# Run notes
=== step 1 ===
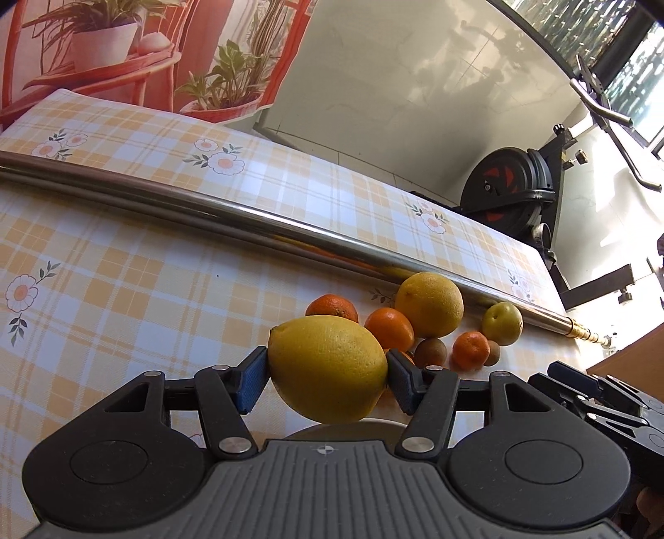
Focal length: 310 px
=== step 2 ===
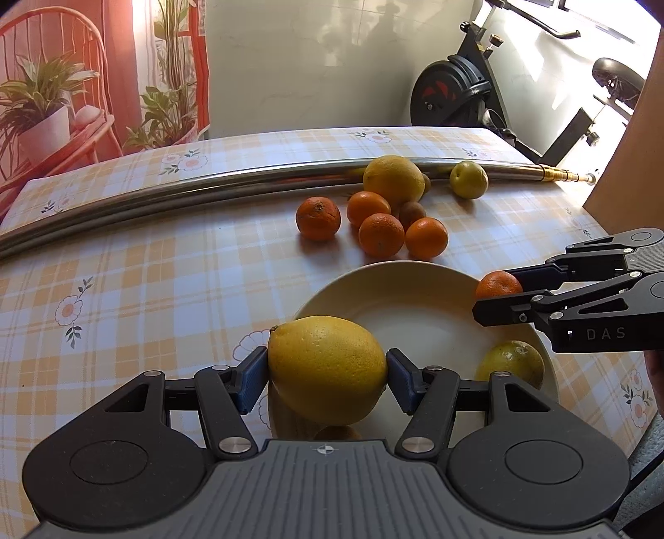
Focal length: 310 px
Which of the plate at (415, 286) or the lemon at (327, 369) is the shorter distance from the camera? lemon
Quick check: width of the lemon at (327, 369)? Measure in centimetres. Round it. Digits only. 5
